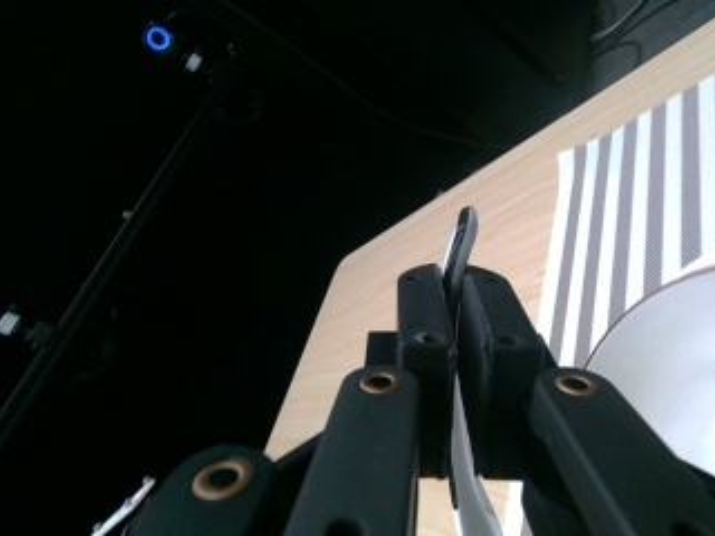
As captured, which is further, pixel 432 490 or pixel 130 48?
pixel 130 48

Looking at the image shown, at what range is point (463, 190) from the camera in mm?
561

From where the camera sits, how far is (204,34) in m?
1.44

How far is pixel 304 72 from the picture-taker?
4.931 ft

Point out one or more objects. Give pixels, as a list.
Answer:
- thin handle [463,237]

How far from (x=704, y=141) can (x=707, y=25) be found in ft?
0.39

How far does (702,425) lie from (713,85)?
23.9 cm

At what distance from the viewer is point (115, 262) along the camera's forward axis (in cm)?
118.3

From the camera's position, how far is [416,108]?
62.32 inches

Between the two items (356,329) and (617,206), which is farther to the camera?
(356,329)

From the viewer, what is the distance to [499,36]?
1.47m

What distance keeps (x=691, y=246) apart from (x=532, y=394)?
25.0 centimetres

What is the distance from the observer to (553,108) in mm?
1574

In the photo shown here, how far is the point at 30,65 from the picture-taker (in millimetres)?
1191

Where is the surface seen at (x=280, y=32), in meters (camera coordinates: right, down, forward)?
(-0.226, -0.706, 1.473)

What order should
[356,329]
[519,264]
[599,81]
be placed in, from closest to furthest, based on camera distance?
[519,264] < [356,329] < [599,81]

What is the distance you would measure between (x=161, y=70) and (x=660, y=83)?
1.32 m

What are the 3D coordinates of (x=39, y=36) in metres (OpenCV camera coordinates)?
(-0.749, -0.548, 1.212)
